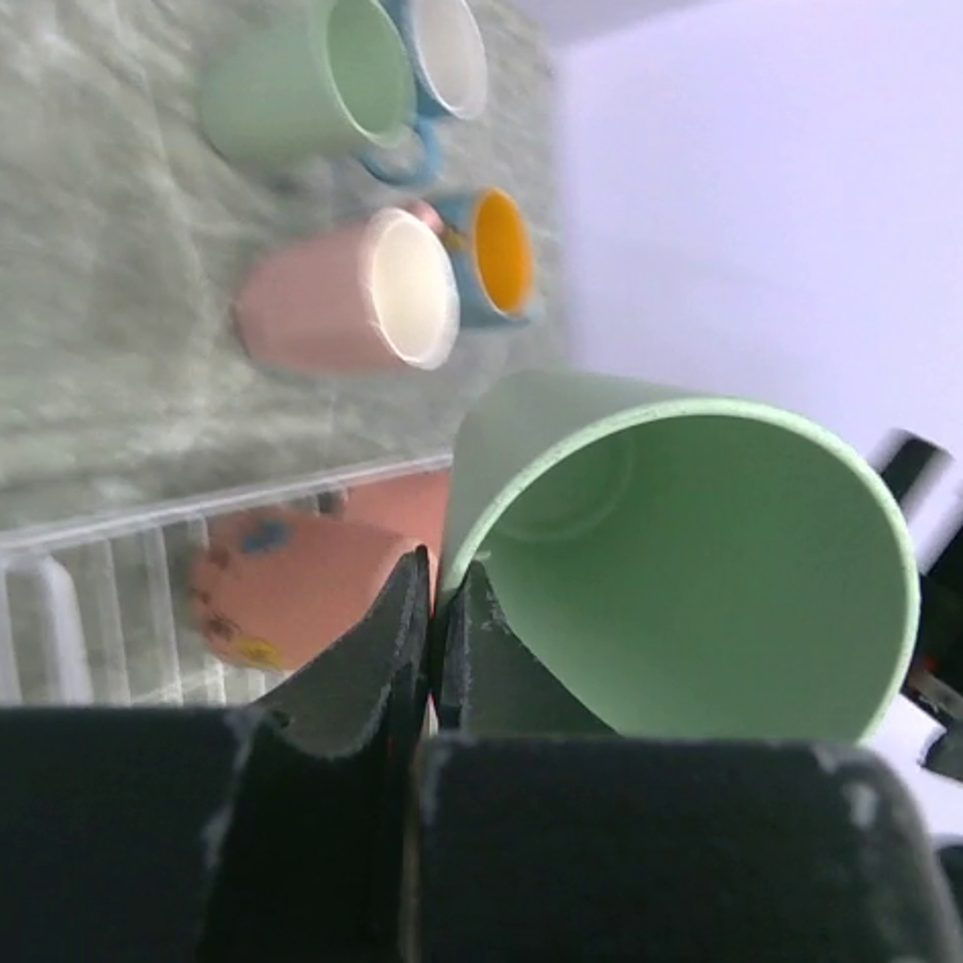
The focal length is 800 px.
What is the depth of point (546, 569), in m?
0.23
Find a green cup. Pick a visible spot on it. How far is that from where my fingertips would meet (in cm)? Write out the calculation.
Where the fingertips would meet: at (450, 574), depth ≈ 14.9 cm
Green cup: at (318, 82), depth ≈ 38.9 cm
Forward = object depth − fingertip depth = 38.9 − 14.9 = 24.0 cm
Right of the fingertips ≈ -7.4 cm
Down from the fingertips ≈ -21.3 cm
Straight-line distance = √(forward² + right² + down²) = √(24.0² + (-7.4)² + (-21.3)²) = 32.9 cm
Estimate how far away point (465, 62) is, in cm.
51.9
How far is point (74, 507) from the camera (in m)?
0.38
